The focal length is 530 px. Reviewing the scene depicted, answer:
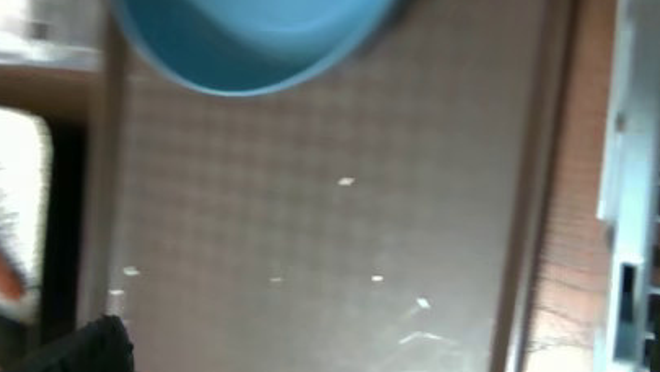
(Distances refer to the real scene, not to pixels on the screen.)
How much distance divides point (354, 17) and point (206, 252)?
0.584 ft

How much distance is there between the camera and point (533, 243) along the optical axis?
0.25 meters

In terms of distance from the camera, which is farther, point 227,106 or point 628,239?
point 227,106

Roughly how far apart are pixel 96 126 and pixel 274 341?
19.1cm

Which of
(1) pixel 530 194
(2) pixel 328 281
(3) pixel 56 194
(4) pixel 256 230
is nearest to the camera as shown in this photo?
(1) pixel 530 194

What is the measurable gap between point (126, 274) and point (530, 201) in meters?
0.28

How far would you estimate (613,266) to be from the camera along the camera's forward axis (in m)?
0.15

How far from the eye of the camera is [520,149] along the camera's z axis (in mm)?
252

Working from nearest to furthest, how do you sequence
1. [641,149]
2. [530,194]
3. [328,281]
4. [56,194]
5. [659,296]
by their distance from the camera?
[641,149]
[659,296]
[530,194]
[328,281]
[56,194]

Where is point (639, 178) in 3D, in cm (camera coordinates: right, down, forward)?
(9.0, -0.2, 14.5)

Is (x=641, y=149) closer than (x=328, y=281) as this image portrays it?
Yes

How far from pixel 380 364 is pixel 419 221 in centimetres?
8.5

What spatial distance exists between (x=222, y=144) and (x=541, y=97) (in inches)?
7.71

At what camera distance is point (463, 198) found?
0.27 m

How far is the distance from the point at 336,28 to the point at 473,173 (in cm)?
10.9

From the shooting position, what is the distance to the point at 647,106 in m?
0.14

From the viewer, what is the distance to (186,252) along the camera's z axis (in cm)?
36.2

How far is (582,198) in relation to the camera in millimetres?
240

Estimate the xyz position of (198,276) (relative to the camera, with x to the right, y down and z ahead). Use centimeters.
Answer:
(-8.5, 5.9, 35.9)

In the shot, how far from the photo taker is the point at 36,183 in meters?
0.43

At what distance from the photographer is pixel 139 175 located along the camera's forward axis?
37.8 cm

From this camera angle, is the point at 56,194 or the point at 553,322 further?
the point at 56,194

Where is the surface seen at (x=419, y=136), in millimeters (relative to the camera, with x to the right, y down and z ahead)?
(48, -26, 278)
